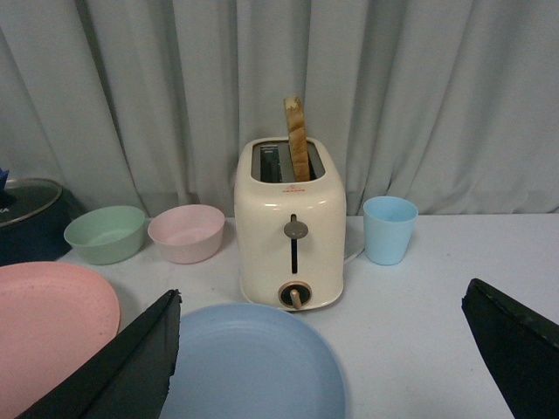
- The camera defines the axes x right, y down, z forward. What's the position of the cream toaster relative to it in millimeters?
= 10, 8, 351
